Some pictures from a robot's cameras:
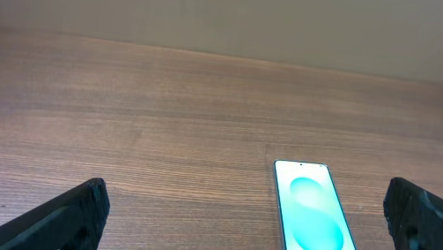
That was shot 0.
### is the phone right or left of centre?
right

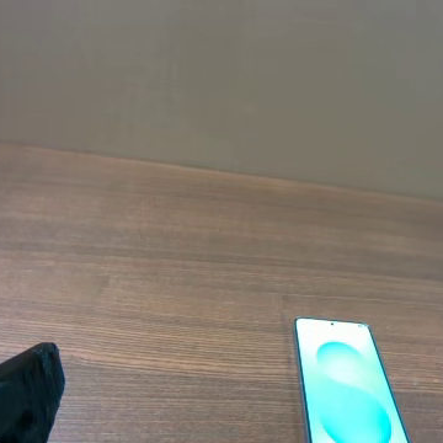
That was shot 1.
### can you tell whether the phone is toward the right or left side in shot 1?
right

